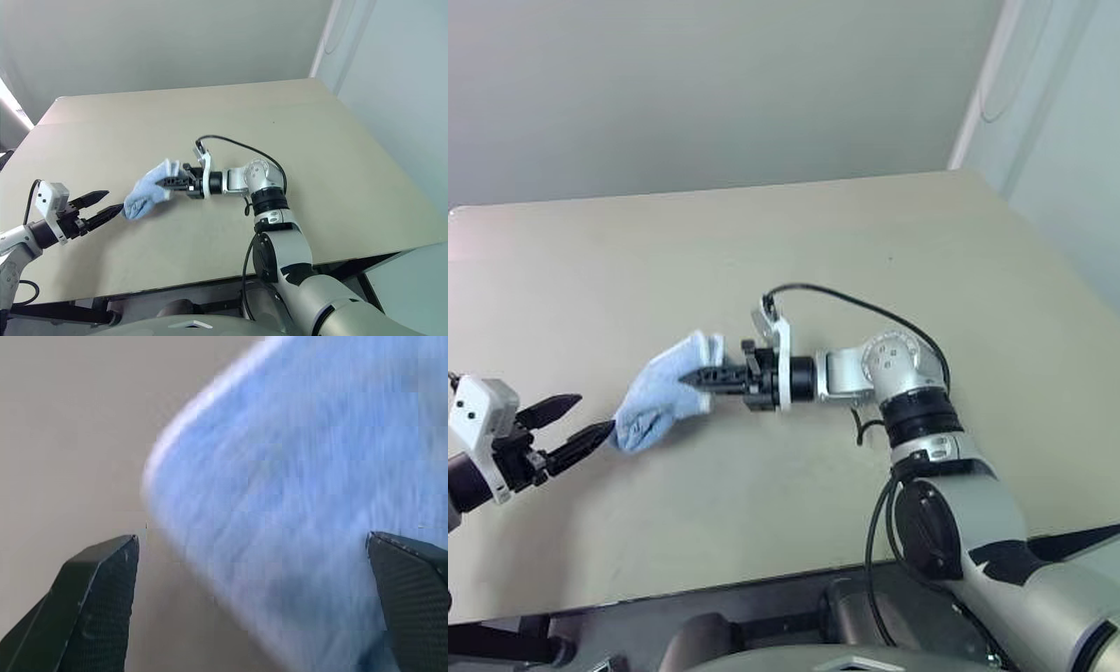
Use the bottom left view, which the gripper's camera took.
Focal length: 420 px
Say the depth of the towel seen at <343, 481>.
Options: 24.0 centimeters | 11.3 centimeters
11.3 centimeters
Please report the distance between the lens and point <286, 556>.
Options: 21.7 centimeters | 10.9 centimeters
10.9 centimeters
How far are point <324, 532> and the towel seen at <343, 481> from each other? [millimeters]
16 millimeters.
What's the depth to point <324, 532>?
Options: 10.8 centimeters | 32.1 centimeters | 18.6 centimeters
10.8 centimeters
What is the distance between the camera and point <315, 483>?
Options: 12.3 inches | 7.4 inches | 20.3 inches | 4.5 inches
4.5 inches
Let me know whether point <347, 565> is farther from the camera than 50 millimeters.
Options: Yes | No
Yes
